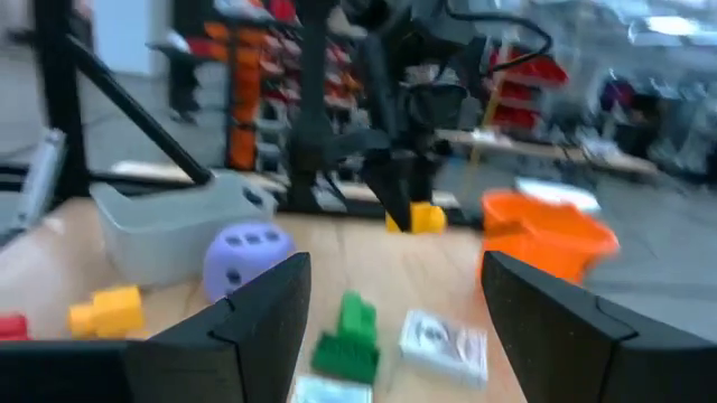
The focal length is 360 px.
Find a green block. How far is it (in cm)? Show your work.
Position in the image: (344, 358)
Edge pixels: (313, 350), (376, 367)
Span in the image = √((376 - 313)² + (367 - 350)²) = 65 px
Physical span ≈ 6.2 cm
Depth = focal length × physical span / span in the image = 360 × 6.2 / 65 = 34.3 cm
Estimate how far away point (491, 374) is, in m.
0.382
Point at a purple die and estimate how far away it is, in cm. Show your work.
Position in the image: (252, 245)
Edge pixels: (202, 277), (279, 228)
Span in the image = √((279 - 202)² + (277 - 228)²) = 91 px
Physical span ≈ 9.6 cm
Depth = focal length × physical span / span in the image = 360 × 9.6 / 91 = 38.0 cm
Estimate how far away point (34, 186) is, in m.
0.492
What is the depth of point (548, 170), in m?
4.218
